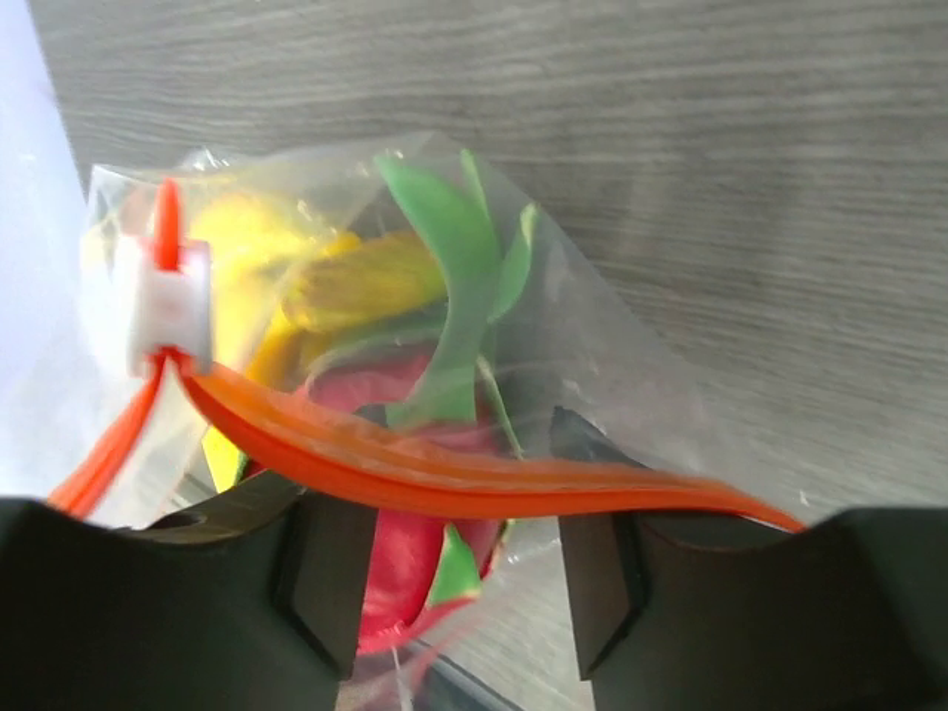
Which side of the gripper, left or right, faces away from the banana @ (319, 282) in the camera image?
Right
If y grows downward from the top of the photo, does the dragon fruit @ (393, 585) have a bigger y than the banana @ (319, 282)?
Yes
